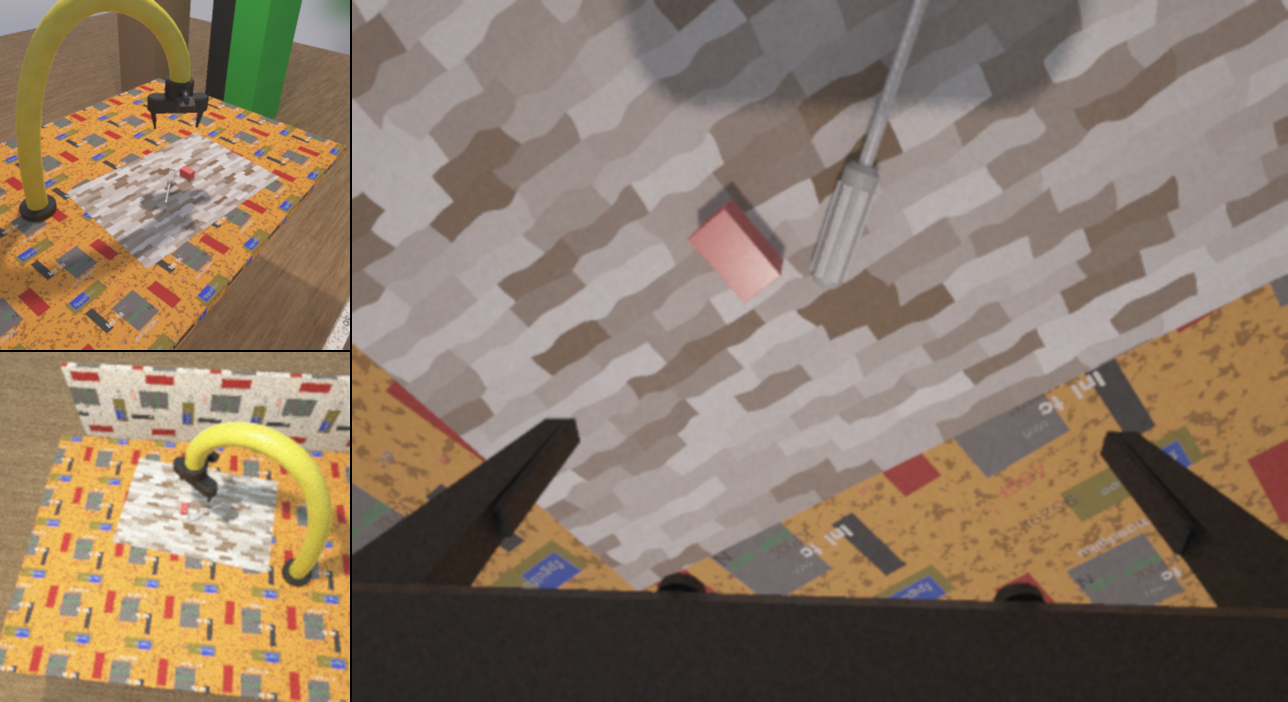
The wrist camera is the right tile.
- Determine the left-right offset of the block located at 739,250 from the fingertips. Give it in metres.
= left by 0.044
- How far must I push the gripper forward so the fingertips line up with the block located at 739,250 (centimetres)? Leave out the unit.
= 14.2
